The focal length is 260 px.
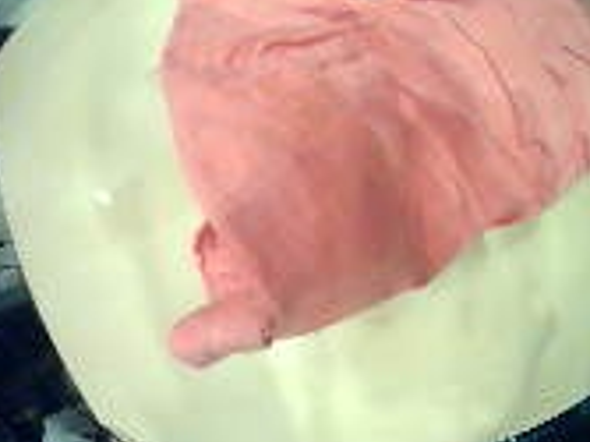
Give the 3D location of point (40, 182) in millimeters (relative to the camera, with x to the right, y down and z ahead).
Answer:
(-285, -65, 227)

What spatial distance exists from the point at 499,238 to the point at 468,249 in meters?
0.029

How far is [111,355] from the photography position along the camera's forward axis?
22.5cm

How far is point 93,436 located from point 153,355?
100.4 centimetres

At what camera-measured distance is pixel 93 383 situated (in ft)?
0.767

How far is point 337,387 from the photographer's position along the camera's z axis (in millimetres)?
194

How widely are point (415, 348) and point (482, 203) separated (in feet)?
0.407

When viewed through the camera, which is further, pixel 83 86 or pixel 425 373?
pixel 83 86

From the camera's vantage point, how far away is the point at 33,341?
1.126 m

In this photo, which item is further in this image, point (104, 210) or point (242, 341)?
point (104, 210)

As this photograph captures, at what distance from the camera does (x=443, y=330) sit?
18.2cm

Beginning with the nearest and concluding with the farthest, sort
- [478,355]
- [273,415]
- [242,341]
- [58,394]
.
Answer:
[242,341]
[478,355]
[273,415]
[58,394]

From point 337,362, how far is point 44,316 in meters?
0.370

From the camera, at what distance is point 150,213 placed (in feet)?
0.684

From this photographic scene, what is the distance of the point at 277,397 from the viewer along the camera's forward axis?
0.202 meters

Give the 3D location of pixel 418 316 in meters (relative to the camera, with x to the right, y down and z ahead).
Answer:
(0.097, 0.069, 0.185)

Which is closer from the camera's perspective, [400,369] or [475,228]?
[475,228]

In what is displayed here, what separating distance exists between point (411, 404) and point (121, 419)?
1.145 feet

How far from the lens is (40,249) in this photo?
0.232 metres

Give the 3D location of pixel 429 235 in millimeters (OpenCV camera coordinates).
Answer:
(75, 5, 143)

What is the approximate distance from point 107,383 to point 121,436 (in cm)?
10.1

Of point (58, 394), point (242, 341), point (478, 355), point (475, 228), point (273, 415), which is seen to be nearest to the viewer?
point (242, 341)

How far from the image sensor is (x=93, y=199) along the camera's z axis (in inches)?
8.52
